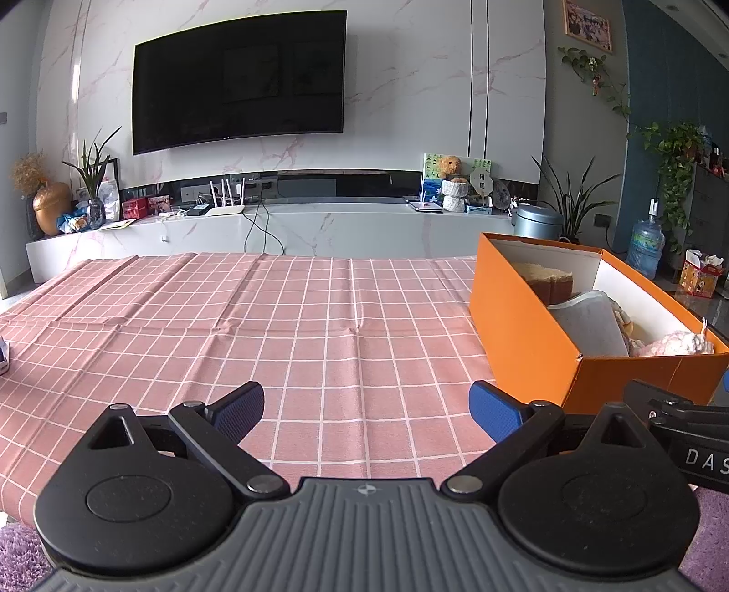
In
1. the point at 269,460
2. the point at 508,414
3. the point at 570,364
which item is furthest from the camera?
the point at 269,460

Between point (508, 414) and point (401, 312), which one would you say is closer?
point (508, 414)

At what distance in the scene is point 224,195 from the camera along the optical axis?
1.657m

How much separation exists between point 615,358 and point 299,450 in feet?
0.814

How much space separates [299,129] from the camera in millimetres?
1502

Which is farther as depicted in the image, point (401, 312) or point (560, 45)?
point (560, 45)

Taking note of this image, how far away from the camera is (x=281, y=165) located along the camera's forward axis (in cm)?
168.1

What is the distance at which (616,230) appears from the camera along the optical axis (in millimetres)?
1940

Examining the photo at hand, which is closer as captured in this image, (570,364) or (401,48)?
(570,364)

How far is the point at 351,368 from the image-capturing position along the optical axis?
0.363 m

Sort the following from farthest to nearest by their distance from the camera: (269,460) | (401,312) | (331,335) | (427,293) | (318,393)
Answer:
(427,293) → (401,312) → (331,335) → (318,393) → (269,460)

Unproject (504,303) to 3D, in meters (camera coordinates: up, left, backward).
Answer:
(0.000, -0.142, -0.331)

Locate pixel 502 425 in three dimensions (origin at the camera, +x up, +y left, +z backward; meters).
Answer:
(-0.044, -0.049, -0.110)

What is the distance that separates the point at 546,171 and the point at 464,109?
643 mm

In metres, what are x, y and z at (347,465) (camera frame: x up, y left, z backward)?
(-0.127, 0.015, -0.247)

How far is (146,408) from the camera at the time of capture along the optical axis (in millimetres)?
278

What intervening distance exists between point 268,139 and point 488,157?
121.5 cm

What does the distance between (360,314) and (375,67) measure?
1.599m

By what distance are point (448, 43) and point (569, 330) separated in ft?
6.008

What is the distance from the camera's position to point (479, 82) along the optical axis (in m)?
1.512

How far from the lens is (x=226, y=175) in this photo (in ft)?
5.491

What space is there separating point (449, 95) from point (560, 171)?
845 millimetres

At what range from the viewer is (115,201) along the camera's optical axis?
62.90 inches
